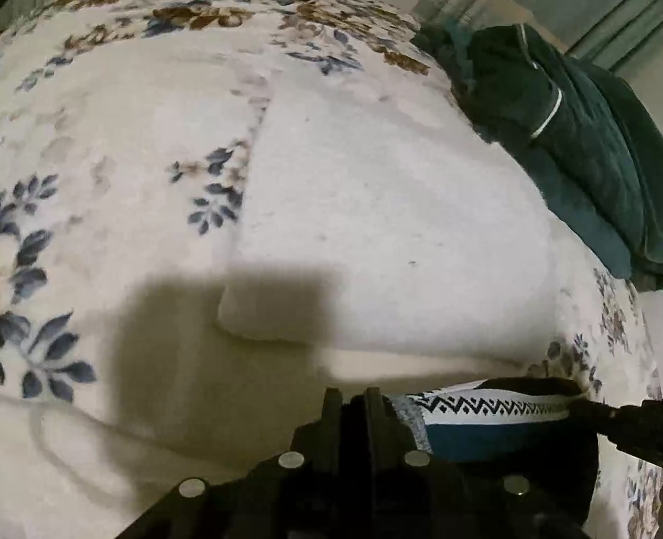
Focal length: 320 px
Question: Less than 100 mm from the camera: is that where the white folded cloth seen at (389, 229) is?
Answer: No

Question: In terms of distance from the camera, by what margin does the spot at pixel (561, 106) exceed the spot at pixel (106, 176)? A rough figure will do.
Answer: Around 206 mm

Question: Quick one: how much further out is the spot at pixel (552, 183) than the spot at pixel (235, 212)? A rough figure will do.
Answer: Around 227 mm

Question: Guess how far the spot at pixel (371, 159) is from the lens. A rough figure will do.
Answer: Around 190 mm

Question: what depth is the spot at pixel (371, 215) at
A rough figure will do.
Answer: Around 174 mm

Question: How far would I have to move to get from the spot at pixel (371, 159) to the white folded cloth seen at (389, 229) in a straight line? A rough figure will do.
Answer: Around 49 mm

